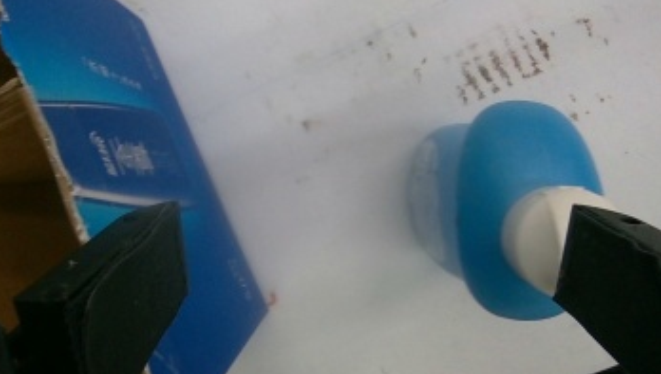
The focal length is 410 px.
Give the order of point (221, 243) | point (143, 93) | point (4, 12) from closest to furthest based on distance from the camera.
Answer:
1. point (4, 12)
2. point (143, 93)
3. point (221, 243)

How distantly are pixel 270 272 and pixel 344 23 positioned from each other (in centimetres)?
19.6

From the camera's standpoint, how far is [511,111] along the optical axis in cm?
15.7

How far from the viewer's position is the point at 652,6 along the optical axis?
11.55 inches

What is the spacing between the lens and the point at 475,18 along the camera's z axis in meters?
0.300

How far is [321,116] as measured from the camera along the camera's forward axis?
0.310 m

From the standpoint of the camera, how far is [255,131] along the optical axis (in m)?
0.313

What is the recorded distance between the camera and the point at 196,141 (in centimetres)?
31.6

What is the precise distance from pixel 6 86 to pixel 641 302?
20.3 centimetres

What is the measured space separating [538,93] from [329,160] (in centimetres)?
16.0

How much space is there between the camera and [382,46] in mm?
305

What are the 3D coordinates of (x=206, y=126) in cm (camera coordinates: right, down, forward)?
(-9.5, -4.7, 31.5)

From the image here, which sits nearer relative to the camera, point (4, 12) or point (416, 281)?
point (4, 12)

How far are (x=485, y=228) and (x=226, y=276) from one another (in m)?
0.183

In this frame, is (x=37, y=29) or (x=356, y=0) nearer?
(x=37, y=29)

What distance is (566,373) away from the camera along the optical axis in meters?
0.308

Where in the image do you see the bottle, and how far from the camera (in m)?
[506, 209], 0.137 m

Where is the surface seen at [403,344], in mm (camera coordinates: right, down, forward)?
(56, 121, 314)
